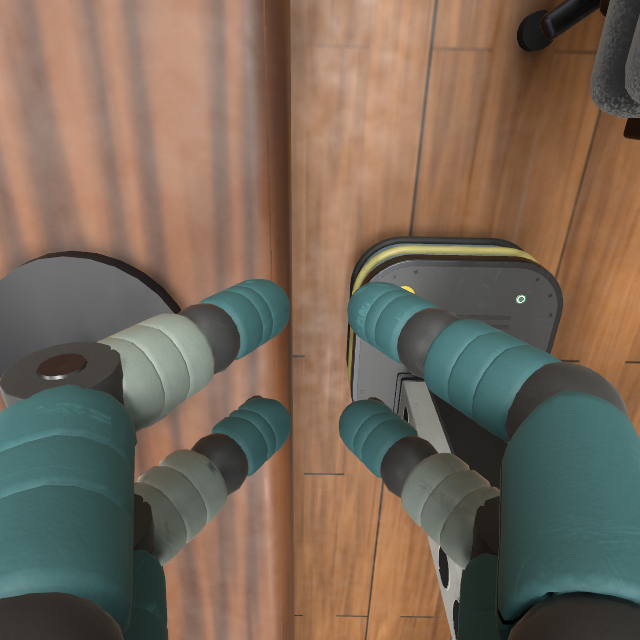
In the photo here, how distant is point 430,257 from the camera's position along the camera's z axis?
921 millimetres

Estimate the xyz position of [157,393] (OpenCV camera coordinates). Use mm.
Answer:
(-29, 13, 82)

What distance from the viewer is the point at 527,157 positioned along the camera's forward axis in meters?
1.057

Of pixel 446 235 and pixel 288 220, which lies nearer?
pixel 288 220

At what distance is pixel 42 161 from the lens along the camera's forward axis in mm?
347

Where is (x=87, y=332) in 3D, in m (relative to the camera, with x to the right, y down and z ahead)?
(-0.195, 0.010, 0.383)

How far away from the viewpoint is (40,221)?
367 mm

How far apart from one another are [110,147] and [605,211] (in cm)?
115.5

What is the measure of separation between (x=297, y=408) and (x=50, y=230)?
1.070 meters

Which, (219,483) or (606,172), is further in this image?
(606,172)

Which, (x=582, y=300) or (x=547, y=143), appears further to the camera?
(x=582, y=300)

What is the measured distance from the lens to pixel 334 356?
4.244 ft

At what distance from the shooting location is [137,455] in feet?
1.560

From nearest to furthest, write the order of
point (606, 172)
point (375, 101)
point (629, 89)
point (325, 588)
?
1. point (629, 89)
2. point (375, 101)
3. point (606, 172)
4. point (325, 588)

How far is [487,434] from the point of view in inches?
33.81

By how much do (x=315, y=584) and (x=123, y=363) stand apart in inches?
76.26

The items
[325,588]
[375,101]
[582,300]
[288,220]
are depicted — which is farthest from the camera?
[325,588]

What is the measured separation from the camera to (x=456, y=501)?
0.100 meters

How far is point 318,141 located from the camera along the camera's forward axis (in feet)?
3.418

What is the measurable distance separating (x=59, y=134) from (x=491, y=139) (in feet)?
3.122

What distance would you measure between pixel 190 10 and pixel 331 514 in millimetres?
1545

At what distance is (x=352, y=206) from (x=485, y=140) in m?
0.333

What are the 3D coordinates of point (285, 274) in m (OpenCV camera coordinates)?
(-0.030, -0.040, 0.402)
